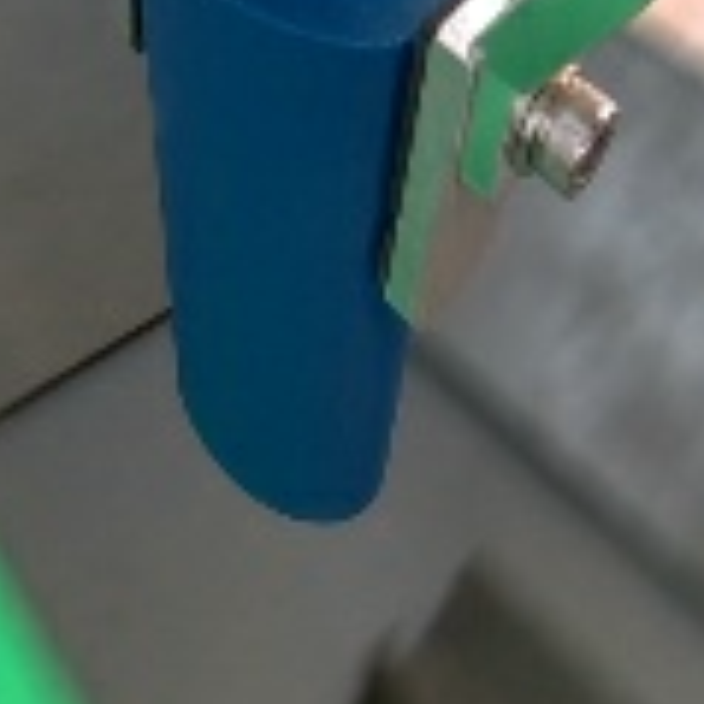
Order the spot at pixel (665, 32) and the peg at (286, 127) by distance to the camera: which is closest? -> The peg at (286, 127) sits closer.
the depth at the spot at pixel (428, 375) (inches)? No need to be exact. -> Roughly 23 inches from the viewpoint.
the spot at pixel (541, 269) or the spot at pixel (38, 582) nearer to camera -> The spot at pixel (38, 582) is the nearer one.
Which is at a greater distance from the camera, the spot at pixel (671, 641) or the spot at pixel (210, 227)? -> The spot at pixel (671, 641), by depth.
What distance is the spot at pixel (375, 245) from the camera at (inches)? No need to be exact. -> Looks like 5 inches.
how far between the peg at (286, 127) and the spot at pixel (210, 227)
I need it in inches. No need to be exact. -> About 1 inch apart.
